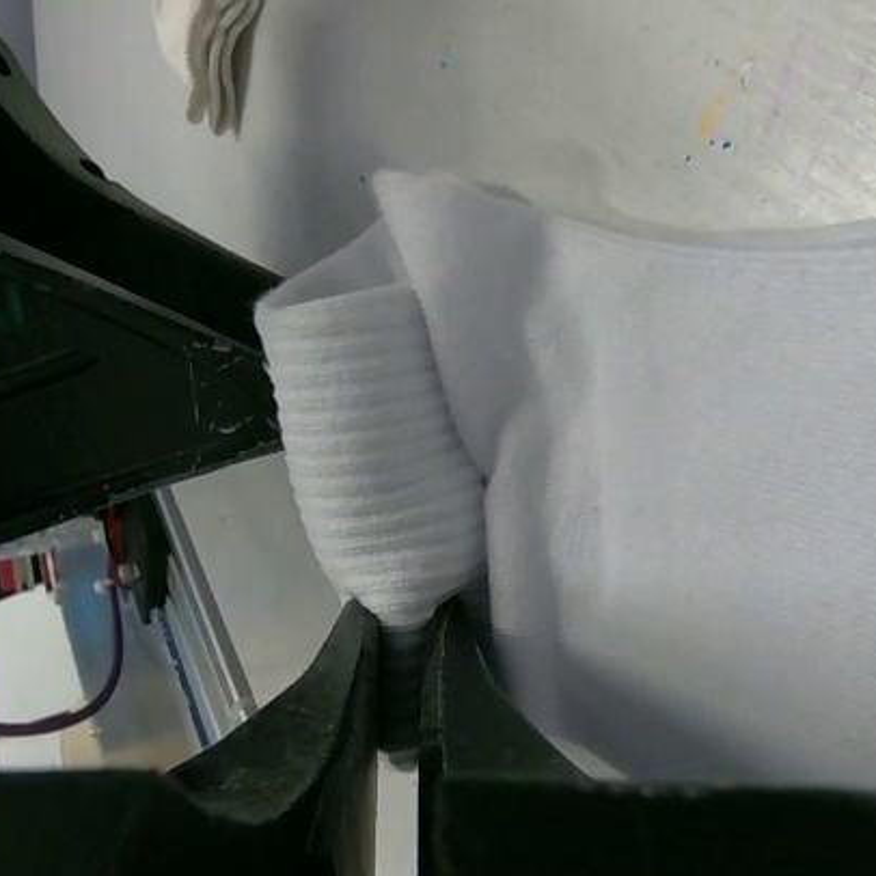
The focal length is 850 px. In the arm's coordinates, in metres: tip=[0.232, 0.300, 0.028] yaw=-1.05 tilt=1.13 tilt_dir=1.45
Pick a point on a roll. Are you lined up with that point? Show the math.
Roll: at (370, 452)
Spot straight below the gripper: (499, 598)
Error right in the image: about 0.006 m (measured in the arm's xy plane; from this camera angle, the point appears left of the landing spot)
Error up in the image: about 0.033 m
Image right, in the arm's axes = (cos(yaw), sin(yaw)) = (cos(-1.05), sin(-1.05)) = (0.498, -0.867)
Image up, in the arm's axes = (-sin(yaw), cos(yaw)) = (0.867, 0.498)
Move = error right * image right + error up * image up = 0.006 * (0.498, -0.867) + 0.033 * (0.867, 0.498) = (0.032, 0.011) m
Goal = tip + move = (0.232, 0.300) + (0.032, 0.011) = (0.264, 0.311) m
Distance to move = sqrt(0.032^2 + 0.011^2) = 0.034 m
Lined up (within 0.02 m)? 0.034 >= 0.02, so no
